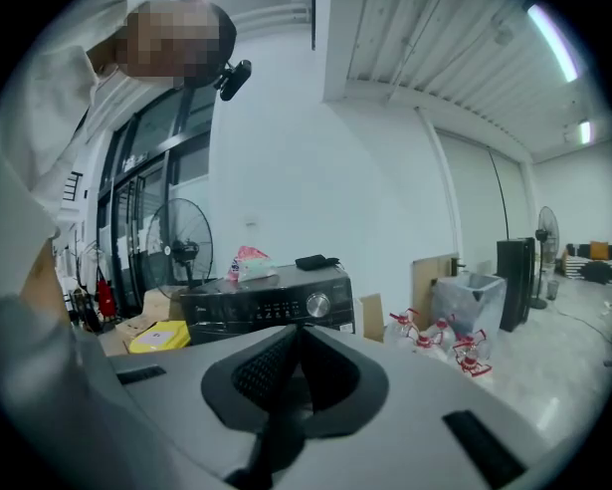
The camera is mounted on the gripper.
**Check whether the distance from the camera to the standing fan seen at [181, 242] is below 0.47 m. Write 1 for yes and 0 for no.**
0

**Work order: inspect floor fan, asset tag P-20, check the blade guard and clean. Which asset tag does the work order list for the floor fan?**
The work order lists asset tag P-20 for the floor fan.

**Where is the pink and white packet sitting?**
It is on top of the black appliance with the round silver dial.

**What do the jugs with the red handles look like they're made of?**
They look like they are made of clear plastic.

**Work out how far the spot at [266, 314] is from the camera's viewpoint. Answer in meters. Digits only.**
0.405

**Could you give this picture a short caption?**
Gripper's view of a white-walled room

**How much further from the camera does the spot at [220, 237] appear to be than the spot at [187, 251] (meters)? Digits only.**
0.237

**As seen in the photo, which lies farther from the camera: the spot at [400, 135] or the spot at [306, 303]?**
spot at [400, 135]

